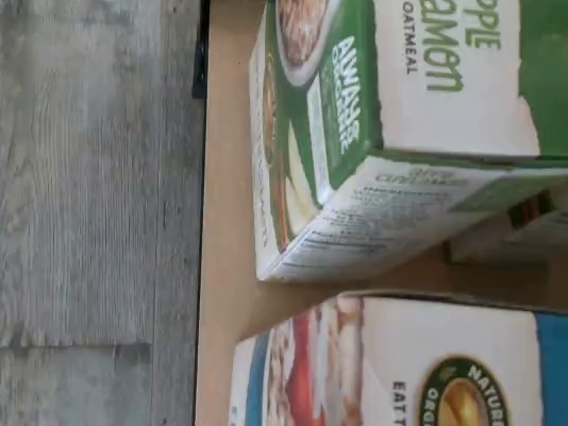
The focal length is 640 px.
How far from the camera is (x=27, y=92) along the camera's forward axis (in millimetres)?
439

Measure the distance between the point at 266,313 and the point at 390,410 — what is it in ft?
0.69

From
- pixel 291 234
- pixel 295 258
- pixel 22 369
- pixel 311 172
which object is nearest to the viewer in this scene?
pixel 311 172

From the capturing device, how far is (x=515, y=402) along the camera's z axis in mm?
140

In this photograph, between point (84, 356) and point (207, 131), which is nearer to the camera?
point (207, 131)

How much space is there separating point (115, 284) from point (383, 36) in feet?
0.98

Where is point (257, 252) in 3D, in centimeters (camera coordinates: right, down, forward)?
(-1.3, 2.0, 32.5)

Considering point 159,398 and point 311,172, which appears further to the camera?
point 159,398

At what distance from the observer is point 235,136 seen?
0.37 meters

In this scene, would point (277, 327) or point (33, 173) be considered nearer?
point (277, 327)

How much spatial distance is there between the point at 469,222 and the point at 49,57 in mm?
336

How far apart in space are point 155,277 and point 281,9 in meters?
0.22

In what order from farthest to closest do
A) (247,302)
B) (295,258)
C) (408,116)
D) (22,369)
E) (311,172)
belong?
(22,369) → (247,302) → (295,258) → (311,172) → (408,116)

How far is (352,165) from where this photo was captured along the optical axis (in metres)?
0.16

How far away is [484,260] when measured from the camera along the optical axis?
355 millimetres

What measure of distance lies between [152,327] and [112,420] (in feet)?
0.19

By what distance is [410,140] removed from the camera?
154 mm

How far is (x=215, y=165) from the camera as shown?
36.1cm

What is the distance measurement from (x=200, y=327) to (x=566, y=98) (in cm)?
22.6

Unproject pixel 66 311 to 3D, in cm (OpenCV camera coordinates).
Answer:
(-13.5, 6.1, 40.3)

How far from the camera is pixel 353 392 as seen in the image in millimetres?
136

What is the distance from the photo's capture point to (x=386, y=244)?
0.810 feet

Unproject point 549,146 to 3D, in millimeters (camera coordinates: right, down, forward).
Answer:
(67, -17, 161)
